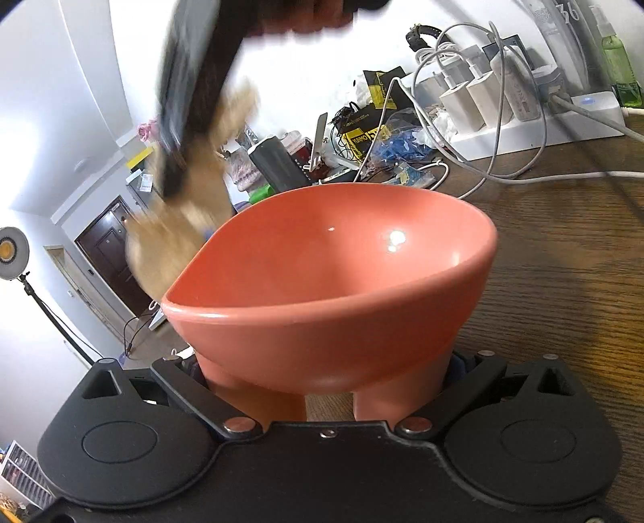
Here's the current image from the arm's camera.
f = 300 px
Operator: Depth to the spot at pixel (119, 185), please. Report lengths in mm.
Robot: 3410 mm
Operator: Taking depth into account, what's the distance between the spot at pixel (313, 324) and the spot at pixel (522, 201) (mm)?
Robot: 221 mm
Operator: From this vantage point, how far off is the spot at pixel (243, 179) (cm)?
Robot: 105.4 cm
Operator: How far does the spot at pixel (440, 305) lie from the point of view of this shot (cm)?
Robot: 6.4 cm
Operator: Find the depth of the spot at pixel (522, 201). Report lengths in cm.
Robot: 20.0 cm
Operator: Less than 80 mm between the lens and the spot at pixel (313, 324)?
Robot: yes
